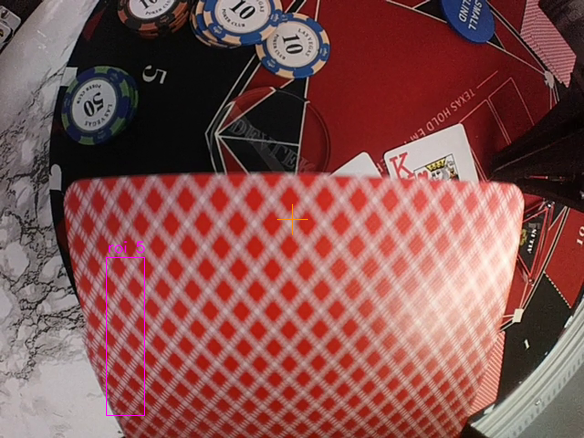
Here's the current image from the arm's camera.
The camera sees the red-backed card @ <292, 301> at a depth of 0.039 metres.
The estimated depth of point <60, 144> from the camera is 0.133 metres.
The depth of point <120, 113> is 0.123 metres.
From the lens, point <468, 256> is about 0.038 metres away.
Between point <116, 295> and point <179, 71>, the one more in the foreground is point <116, 295>.
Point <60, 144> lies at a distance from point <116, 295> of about 0.154 metres.
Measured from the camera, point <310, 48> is 0.146 metres away.
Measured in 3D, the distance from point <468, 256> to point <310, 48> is 0.147 metres.
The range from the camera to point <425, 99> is 0.164 metres.
